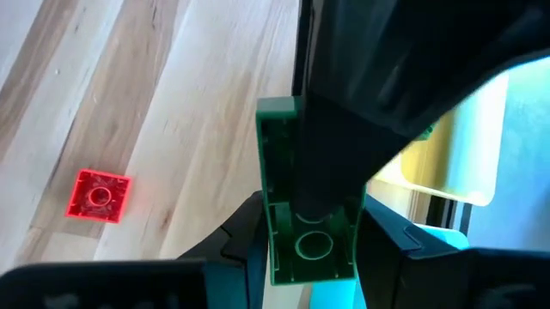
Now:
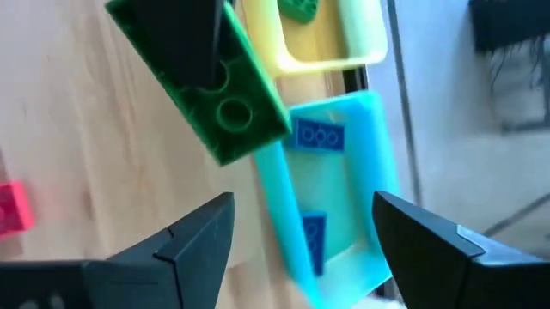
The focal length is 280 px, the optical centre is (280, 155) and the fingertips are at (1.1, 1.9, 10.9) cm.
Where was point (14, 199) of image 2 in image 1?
[125, 191]
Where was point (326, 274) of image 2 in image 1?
out of view
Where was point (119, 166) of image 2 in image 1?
[206, 198]
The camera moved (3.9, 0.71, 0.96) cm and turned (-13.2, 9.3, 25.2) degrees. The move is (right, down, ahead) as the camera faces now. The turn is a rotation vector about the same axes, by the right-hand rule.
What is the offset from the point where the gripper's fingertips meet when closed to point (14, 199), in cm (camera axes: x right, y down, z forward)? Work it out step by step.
In image 1: (125, 191)
Lens distortion: small
Corrected for the turn = (125, 191) rotated by (13.2, -9.3, -25.2) degrees = (86, 206)
Disparity in x = 86 - 14 = 72 px
Pixels from centre = 86 - 280 = -194 px
Depth = (focal length * move right - pixels from centre * move ahead) / disparity = (280 * 3.9 - (-194) * 0.96) / 72 = (1092 - (-186.24)) / 72 = 1278.24 / 72 = 17.8 cm
Right of the camera ~ -17.2 cm
Down from the camera ~ 2.9 cm
From the fingertips = (right, down, depth) - fingertips = (-17.2, 2.9, 17.8) - (1.1, 1.9, 10.9) = (-18.3, 1.0, 6.9) cm
Between the fingers? no
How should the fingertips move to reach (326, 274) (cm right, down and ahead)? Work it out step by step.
In image 1: out of view, so can't triangulate
Depth by eye ~ 31.1 cm
Right of the camera = (x - centre x) * depth / focal length = (326 - 280) * 31.1 / 280 = 5.1 cm
Down from the camera = (y - centre y) * depth / focal length = (274 - 155) * 31.1 / 280 = 13.2 cm
From the fingertips = (right, down, depth) - fingertips = (5.1, 13.2, 31.1) - (1.1, 1.9, 10.9) = (4.0, 11.3, 20.2) cm
Between the fingers? no
